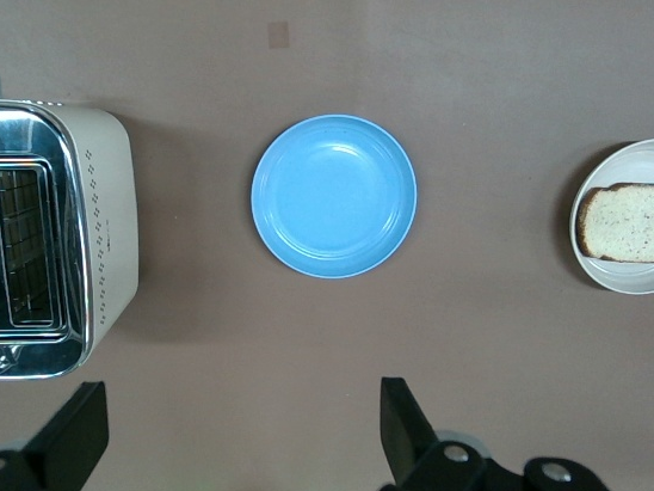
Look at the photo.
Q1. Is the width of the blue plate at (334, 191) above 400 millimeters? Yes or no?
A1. No.

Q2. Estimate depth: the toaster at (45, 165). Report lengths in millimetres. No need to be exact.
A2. Approximately 381 millimeters.

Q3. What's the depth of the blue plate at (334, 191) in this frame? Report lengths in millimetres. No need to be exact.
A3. Approximately 568 millimeters.

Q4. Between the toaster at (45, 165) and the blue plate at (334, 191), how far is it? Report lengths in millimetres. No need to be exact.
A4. Approximately 323 millimeters.

